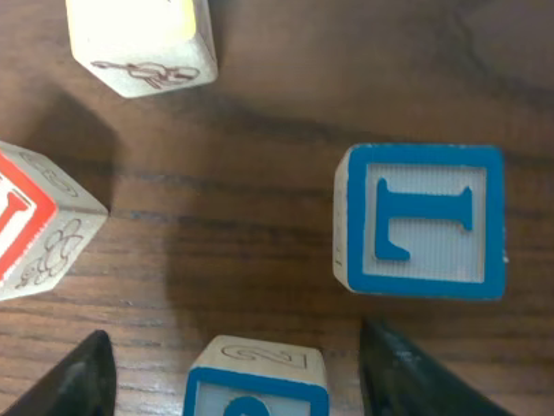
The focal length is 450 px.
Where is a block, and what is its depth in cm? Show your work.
Location: (417, 241)
Edge pixels: (418, 296), (421, 146)
Size in the image = sqrt((421 - 418)^2 + (296 - 146)^2) = 150 px
Physical size ≈ 3.0 cm
Depth = focal length * physical size / size in the image = 450 * 3.0 / 150 = 9.0 cm
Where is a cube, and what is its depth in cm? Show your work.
Location: (257, 394)
Edge pixels: (186, 392), (327, 392)
Size in the image = 327 - 186 = 141 px
Physical size ≈ 2.9 cm
Depth = focal length * physical size / size in the image = 450 * 2.9 / 141 = 9.3 cm
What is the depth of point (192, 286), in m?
0.125
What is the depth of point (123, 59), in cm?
10.7
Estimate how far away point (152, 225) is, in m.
0.129
